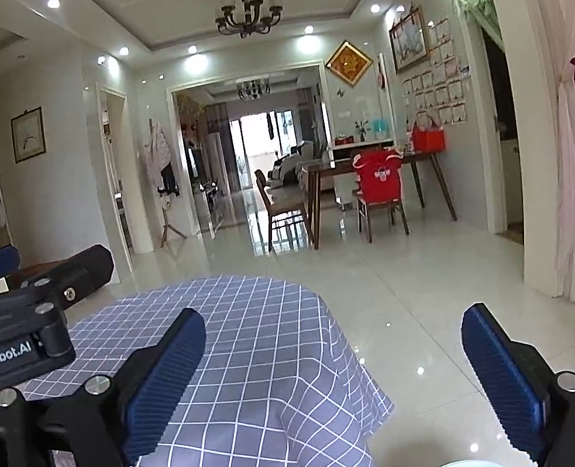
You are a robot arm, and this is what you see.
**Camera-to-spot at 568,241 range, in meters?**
1.33 m

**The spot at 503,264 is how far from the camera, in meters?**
2.05 m

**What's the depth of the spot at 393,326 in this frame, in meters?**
1.71 m

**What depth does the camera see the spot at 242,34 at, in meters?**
3.05 m

